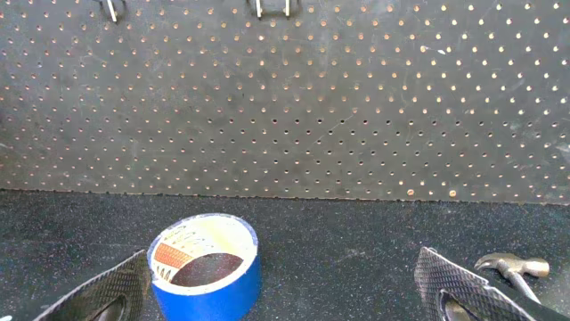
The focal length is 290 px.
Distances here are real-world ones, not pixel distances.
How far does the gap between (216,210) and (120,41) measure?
220 millimetres

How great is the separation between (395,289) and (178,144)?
288 millimetres

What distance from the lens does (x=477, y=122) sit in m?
0.326

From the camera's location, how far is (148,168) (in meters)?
0.382

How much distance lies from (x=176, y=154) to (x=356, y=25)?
0.841 feet

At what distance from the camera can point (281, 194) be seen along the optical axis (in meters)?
0.382

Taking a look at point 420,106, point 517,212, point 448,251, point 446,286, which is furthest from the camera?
point 517,212

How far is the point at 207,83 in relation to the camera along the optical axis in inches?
12.92

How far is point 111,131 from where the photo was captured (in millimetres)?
364

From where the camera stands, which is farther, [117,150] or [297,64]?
[117,150]

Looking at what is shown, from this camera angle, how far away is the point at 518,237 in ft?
1.025

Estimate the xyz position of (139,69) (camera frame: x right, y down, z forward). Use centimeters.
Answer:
(-16.3, -10.5, 32.8)

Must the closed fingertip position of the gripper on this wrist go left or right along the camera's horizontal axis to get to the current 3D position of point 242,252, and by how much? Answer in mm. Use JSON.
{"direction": "left", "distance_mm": 40}

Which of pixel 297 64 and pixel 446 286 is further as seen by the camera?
pixel 297 64

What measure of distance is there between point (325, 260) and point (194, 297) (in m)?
0.137

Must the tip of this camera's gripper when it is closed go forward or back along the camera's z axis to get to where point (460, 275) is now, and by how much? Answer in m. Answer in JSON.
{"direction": "back", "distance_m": 0.022}

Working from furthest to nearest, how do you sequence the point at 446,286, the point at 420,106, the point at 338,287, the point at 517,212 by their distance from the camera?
the point at 517,212 → the point at 420,106 → the point at 338,287 → the point at 446,286

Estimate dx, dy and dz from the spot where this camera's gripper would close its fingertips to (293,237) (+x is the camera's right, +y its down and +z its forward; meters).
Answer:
(0.011, 0.051, 0.222)

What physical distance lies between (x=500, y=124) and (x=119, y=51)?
1.422ft

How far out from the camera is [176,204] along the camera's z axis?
0.377 metres

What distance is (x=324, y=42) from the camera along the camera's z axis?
11.80 inches

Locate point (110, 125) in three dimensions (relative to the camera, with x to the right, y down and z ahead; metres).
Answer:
(-0.214, -0.047, 0.360)

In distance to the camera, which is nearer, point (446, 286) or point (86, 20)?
point (446, 286)

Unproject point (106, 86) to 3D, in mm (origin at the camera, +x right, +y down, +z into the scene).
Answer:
(-207, -89, 340)

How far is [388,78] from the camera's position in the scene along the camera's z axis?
31.1 cm

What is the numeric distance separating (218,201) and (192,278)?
0.120 m

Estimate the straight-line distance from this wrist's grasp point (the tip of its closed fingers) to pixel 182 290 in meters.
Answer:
0.145
